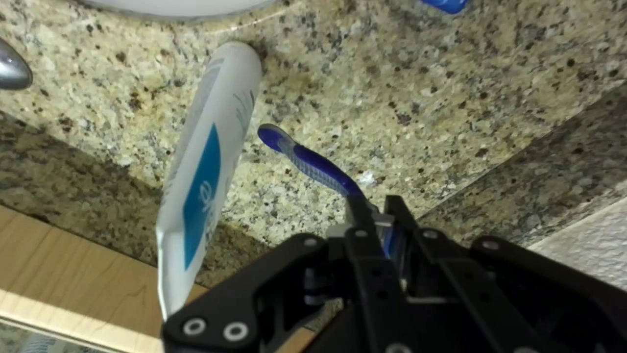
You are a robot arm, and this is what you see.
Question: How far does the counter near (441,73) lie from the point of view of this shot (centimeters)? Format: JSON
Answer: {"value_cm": 27.5}

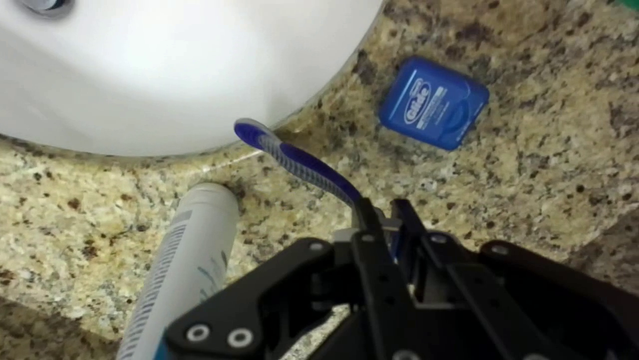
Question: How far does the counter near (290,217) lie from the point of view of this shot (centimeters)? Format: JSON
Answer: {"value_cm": 24.9}

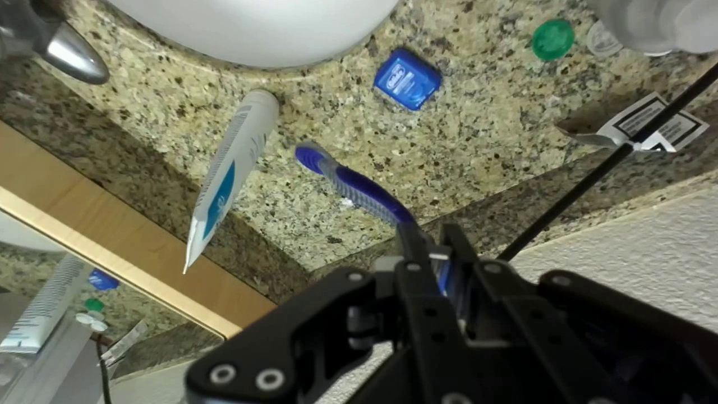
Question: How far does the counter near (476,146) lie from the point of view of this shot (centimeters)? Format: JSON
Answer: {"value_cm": 42.8}

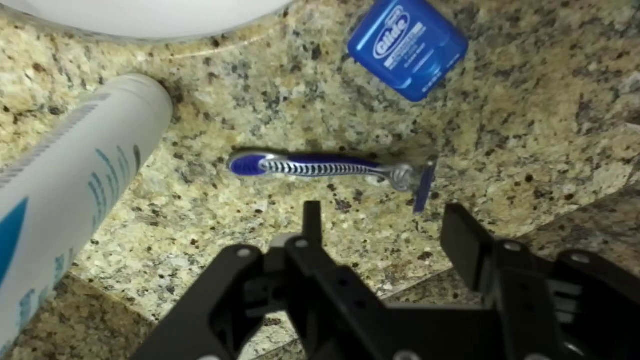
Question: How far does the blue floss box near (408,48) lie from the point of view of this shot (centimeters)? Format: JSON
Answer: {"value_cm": 17.9}

